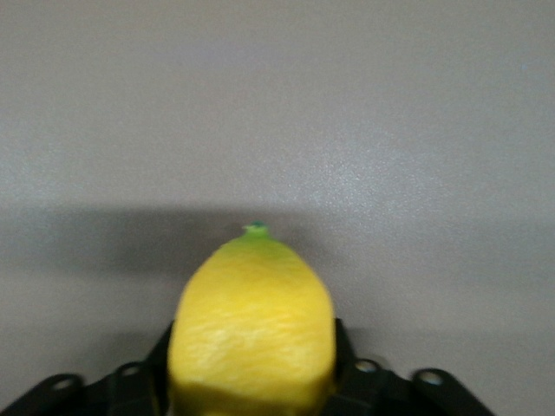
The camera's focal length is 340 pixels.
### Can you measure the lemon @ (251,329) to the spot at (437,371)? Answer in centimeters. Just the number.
6.1

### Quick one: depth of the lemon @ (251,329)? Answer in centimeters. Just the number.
10.0

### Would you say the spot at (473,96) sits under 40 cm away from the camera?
yes

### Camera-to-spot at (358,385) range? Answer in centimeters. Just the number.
10.1

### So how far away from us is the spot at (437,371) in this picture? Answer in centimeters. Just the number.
10.6

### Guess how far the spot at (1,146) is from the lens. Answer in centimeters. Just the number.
15.3

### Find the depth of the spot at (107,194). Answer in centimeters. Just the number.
15.4

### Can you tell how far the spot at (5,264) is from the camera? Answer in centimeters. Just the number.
15.3

